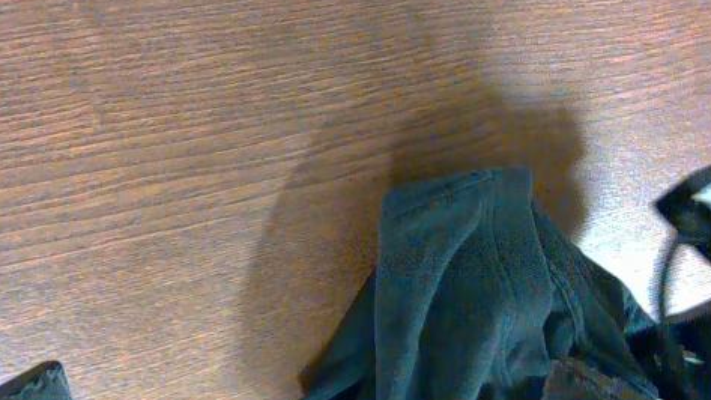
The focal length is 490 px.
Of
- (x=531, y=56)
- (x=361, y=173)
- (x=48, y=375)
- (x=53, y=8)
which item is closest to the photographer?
(x=48, y=375)

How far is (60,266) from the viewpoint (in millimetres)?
198

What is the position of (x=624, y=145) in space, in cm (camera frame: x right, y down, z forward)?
(16.4, -3.3, 31.4)

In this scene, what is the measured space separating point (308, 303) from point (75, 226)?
11.5 cm

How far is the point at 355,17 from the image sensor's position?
0.762 feet

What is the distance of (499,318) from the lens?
0.709ft

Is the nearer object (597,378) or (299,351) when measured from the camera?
(597,378)

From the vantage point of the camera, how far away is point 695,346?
245 mm

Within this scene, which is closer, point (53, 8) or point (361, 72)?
point (53, 8)

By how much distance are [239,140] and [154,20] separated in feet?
0.20

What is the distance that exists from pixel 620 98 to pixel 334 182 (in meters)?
0.19

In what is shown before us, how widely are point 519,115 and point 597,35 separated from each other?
6.7 cm

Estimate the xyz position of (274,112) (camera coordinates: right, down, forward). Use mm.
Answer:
(-38, -40, 224)

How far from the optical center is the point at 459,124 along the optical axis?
0.26 meters

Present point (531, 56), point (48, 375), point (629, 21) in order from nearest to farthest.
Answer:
point (48, 375)
point (531, 56)
point (629, 21)

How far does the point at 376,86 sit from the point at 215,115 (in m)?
0.08

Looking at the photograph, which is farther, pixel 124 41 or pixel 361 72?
pixel 361 72

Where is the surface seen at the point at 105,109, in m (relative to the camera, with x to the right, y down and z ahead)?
(-0.104, -0.038, 0.195)

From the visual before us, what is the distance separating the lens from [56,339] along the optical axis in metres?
0.20

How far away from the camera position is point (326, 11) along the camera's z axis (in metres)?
0.23

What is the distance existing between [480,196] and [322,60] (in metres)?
0.10

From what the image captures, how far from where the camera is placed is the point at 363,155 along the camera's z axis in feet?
0.81

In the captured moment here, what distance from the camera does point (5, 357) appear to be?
194 millimetres
